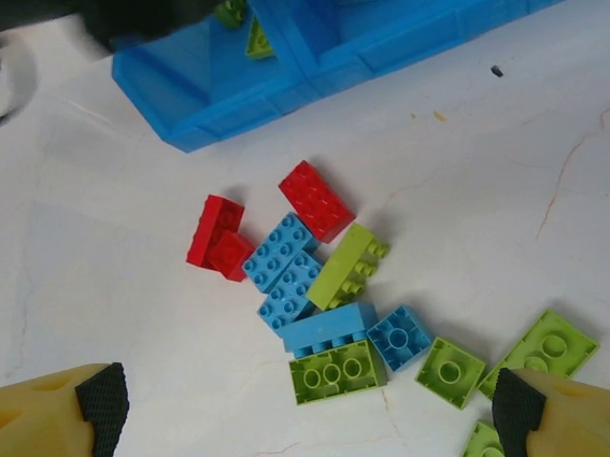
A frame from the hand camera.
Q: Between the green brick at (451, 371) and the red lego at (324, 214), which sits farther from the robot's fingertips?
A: The red lego
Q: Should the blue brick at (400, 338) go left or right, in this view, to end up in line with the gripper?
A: Left
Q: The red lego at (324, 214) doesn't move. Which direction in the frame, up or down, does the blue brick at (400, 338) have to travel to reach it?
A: Up
